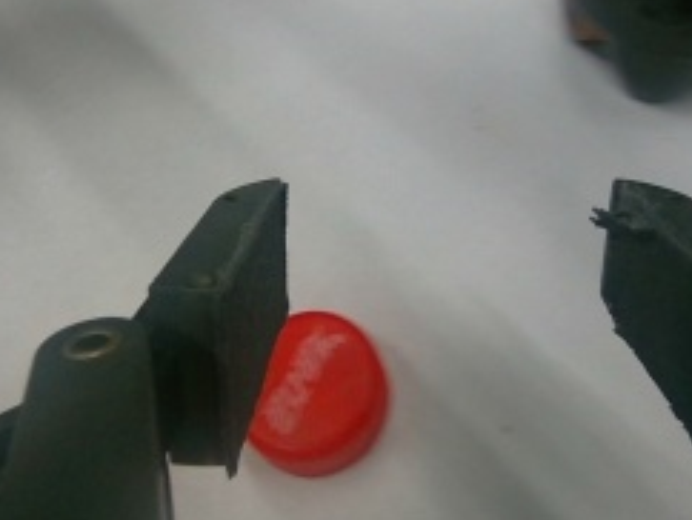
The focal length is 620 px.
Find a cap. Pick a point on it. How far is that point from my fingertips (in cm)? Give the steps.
Where the fingertips would meet: pixel (439, 224), depth ≈ 11.2 cm
Cap: pixel (318, 390), depth ≈ 11.9 cm
Ahead = object depth - fingertip depth = 11.9 - 11.2 = 0.7 cm
Right of the fingertips ≈ -2.3 cm
Down from the fingertips ≈ 3.2 cm
Straight-line distance = sqrt(ahead^2 + right^2 + down^2) = sqrt(0.7^2 + (-2.3)^2 + 3.2^2) = 4.0 cm
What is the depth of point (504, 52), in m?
0.175
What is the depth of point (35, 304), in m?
0.149
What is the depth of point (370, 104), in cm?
17.1
